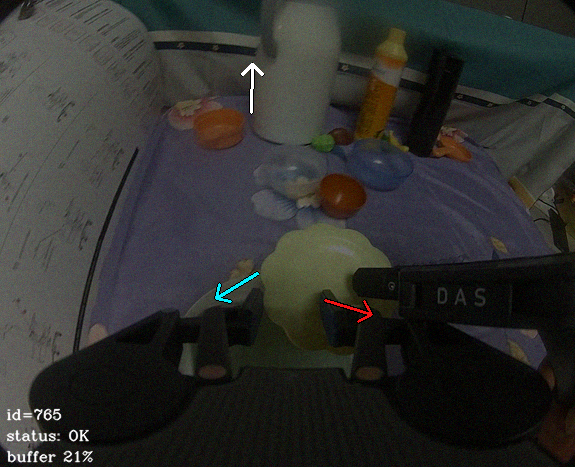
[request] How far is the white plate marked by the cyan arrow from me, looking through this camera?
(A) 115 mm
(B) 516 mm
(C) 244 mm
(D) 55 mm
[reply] (C) 244 mm
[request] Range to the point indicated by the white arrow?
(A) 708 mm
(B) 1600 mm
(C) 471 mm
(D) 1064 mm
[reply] (C) 471 mm
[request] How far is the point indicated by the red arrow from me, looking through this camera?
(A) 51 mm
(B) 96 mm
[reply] (B) 96 mm
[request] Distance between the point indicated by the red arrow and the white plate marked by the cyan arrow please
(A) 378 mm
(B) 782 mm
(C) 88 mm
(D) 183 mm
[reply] (D) 183 mm
